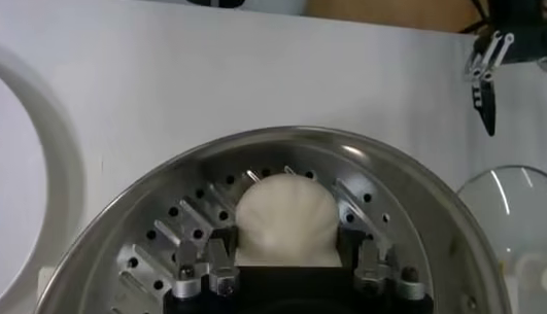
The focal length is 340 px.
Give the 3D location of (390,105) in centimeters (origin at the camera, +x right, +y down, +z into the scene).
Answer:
(16.0, -7.0, 46.1)

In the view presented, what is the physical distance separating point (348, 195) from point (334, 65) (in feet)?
0.736

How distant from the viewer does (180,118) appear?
391mm

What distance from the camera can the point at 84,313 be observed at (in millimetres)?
220

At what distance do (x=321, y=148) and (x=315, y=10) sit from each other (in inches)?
44.10

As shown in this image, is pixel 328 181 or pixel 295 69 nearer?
pixel 328 181

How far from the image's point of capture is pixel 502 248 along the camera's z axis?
1.644 ft

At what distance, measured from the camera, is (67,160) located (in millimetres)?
362

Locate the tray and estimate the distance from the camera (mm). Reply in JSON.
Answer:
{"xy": [390, 221], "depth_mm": 283}

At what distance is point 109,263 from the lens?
22.9cm

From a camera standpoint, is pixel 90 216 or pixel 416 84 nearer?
pixel 90 216

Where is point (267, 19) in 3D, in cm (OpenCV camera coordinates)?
(-0.8, -17.2, 41.8)

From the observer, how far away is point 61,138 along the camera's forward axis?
1.181ft

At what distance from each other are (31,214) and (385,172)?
0.338 meters

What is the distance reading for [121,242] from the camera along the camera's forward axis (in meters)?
0.232

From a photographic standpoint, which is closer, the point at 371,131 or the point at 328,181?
the point at 328,181

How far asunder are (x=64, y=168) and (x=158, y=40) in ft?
0.575

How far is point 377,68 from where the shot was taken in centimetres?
45.6
